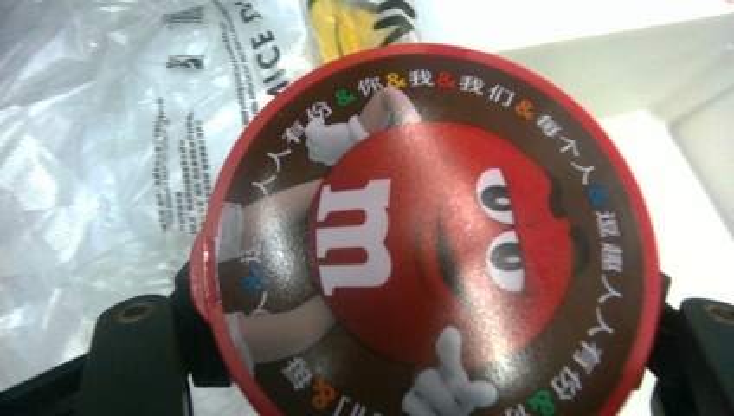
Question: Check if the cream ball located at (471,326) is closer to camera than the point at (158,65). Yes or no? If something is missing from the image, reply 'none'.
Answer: none

Question: The point at (577,44) nearer to the lens than the point at (407,380)? Yes or no?
Answer: No

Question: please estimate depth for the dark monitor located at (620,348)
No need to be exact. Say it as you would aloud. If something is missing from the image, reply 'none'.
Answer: none

Question: dist the point at (151,354) to the point at (521,25)? No need to be exact. Say it as you would aloud.
Answer: Two hundred ninety-two millimetres

Question: Judging from the image, how far is the point at (362,170) from the candy tub located at (424,243)? No need to be exact. Say it as you would aloud. If something is missing from the image, reply 'none'.
Answer: Eighteen millimetres

